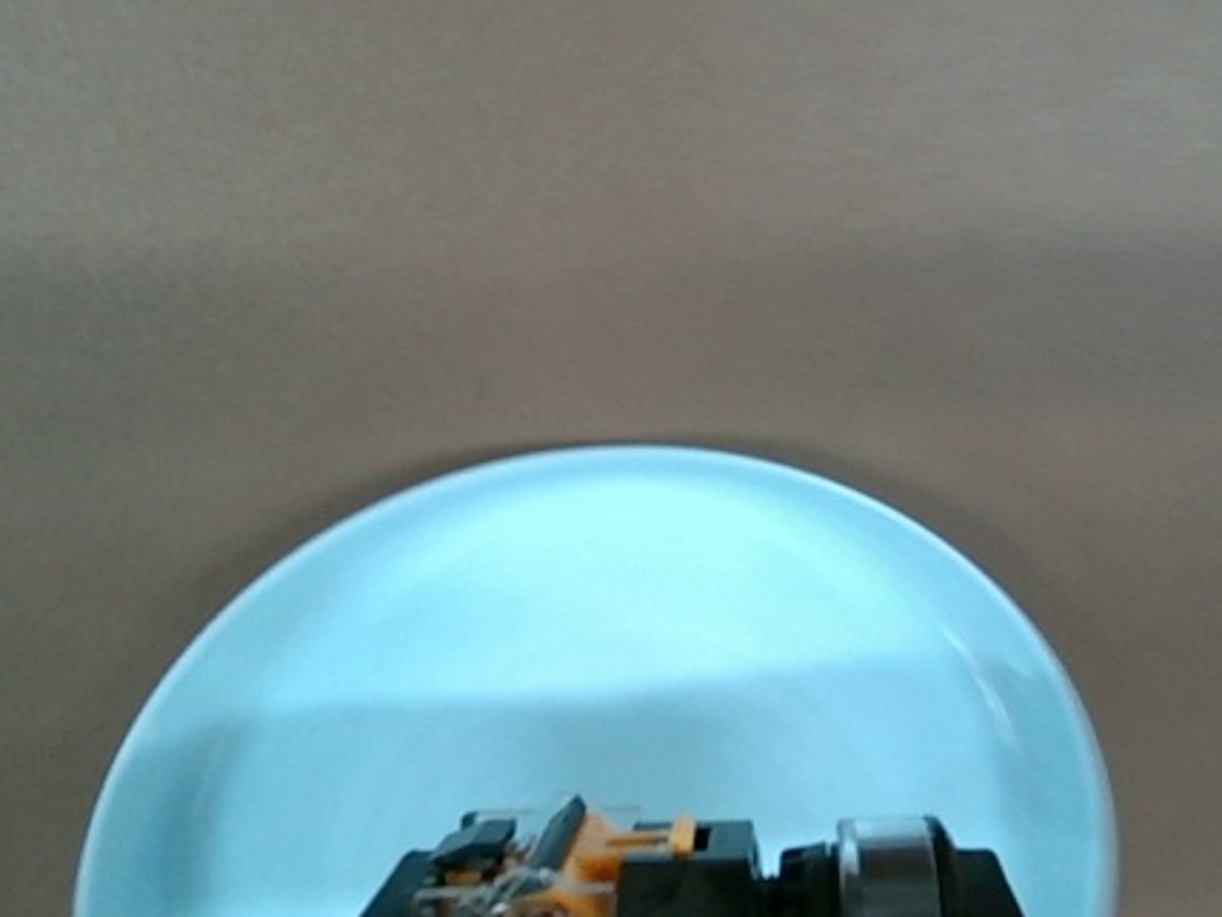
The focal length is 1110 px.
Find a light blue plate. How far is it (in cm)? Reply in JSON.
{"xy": [672, 632], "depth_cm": 20.4}
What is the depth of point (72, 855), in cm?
19.7
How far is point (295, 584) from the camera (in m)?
0.176
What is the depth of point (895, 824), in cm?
13.8
